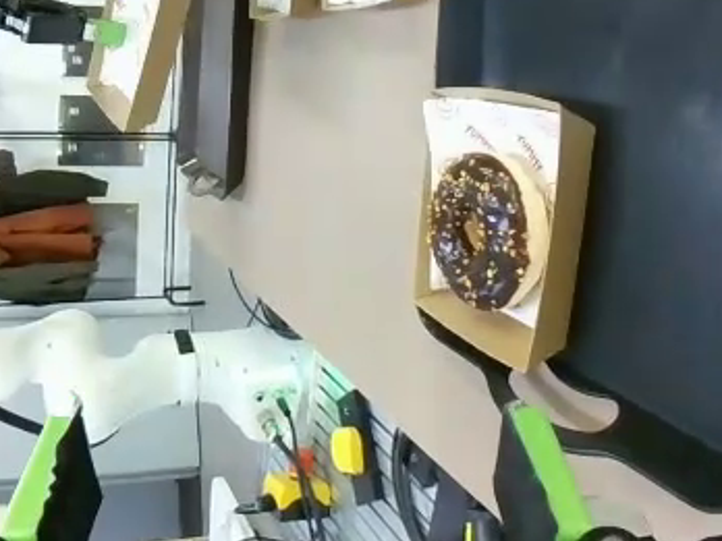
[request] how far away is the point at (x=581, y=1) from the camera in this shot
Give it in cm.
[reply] 38.5 centimeters.
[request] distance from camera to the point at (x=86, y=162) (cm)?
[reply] 385.2 centimeters.
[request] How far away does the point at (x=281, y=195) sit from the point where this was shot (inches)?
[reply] 32.5 inches.
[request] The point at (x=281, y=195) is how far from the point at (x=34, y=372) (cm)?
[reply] 48.8 centimeters.
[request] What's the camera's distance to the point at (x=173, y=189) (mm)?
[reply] 4100 millimeters.
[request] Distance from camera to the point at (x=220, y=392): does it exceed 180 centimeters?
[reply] No.
